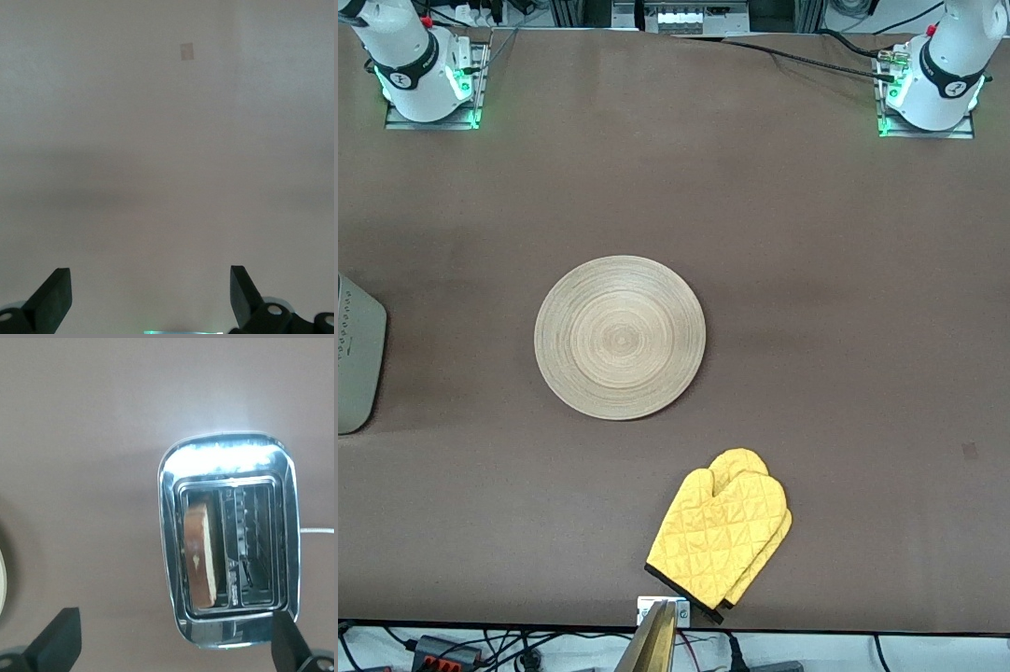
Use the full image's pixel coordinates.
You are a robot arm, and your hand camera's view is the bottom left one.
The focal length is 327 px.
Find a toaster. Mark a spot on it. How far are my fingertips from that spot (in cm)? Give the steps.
Where the fingertips would meet: at (180, 617), depth ≈ 16.4 cm
Toaster: at (229, 460), depth ≈ 35.0 cm
Forward = object depth - fingertip depth = 35.0 - 16.4 = 18.6 cm
Right of the fingertips ≈ 4.1 cm
Down from the fingertips ≈ -10.1 cm
Distance = √(forward² + right² + down²) = √(18.6² + 4.1² + (-10.1)²) = 21.6 cm
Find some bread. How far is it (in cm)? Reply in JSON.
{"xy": [201, 558], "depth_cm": 31.9}
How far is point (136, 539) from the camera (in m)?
0.553
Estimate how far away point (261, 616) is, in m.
0.381
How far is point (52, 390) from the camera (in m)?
0.519
